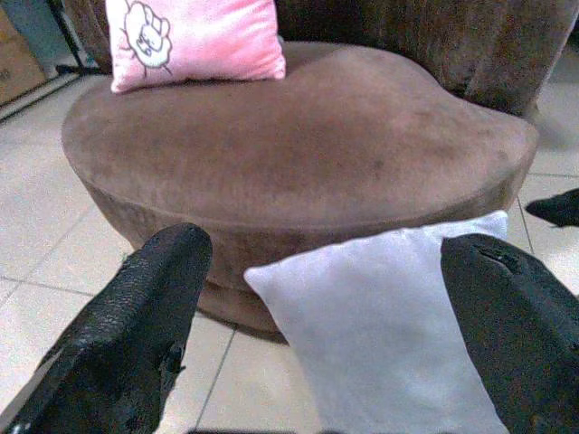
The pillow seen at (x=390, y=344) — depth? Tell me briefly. I'd estimate 36.0cm.
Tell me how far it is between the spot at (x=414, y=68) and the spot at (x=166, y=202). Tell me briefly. Approximately 45.6cm.
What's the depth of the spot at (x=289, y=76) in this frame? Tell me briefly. Approximately 57.1cm.
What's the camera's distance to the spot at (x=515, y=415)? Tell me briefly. About 7.1cm from the camera.
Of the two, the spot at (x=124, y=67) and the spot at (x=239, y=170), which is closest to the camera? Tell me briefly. That would be the spot at (x=239, y=170).
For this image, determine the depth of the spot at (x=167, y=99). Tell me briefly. That's 54.3cm.
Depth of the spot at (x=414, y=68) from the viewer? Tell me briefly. Somewhere near 61.2cm.
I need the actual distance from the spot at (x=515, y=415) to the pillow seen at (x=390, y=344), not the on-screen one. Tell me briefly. I'd say 30.6cm.
